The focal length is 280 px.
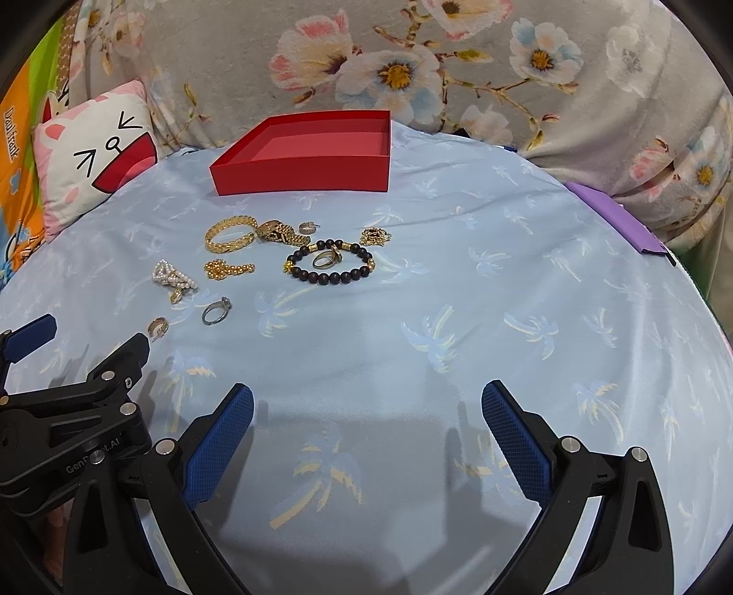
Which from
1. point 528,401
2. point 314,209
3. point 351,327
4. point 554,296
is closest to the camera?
point 528,401

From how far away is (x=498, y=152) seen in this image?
437mm

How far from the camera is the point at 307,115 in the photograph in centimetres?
44.6

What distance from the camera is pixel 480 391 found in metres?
0.148

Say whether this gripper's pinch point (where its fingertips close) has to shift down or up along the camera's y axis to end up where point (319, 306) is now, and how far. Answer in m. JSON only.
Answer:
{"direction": "up", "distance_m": 0.037}

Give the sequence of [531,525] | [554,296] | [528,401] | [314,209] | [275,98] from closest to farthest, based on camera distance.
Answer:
[531,525], [528,401], [554,296], [314,209], [275,98]

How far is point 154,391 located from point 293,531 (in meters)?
0.118

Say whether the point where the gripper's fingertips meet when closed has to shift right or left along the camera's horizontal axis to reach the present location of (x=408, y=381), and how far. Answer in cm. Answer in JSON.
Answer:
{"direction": "right", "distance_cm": 2.1}

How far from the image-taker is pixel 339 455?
0.122 m

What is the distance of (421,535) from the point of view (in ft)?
0.308

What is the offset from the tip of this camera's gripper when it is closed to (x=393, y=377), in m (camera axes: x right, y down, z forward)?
(0.013, 0.002, 0.025)

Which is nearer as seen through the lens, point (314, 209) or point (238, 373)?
point (238, 373)

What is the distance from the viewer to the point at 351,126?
1.522ft

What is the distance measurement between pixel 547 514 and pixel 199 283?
0.828 ft

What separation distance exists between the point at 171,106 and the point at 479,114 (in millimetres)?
742

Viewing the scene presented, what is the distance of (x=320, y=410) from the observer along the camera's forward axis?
0.453ft

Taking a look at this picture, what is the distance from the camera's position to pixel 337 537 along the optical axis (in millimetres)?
93

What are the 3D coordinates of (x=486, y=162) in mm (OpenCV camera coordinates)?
(205, -252, 415)

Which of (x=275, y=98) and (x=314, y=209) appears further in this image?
(x=275, y=98)

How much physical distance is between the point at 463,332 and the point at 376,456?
98mm

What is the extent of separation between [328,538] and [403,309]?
147 millimetres

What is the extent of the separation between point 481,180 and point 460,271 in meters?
0.252

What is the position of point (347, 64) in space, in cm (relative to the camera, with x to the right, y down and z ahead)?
(-4.2, -48.8, 41.2)

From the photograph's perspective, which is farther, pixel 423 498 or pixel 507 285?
pixel 507 285

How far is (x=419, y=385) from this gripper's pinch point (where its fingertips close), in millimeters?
35

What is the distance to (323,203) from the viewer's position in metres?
0.310

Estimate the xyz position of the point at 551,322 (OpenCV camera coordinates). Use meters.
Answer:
(0.142, 0.012, 0.188)
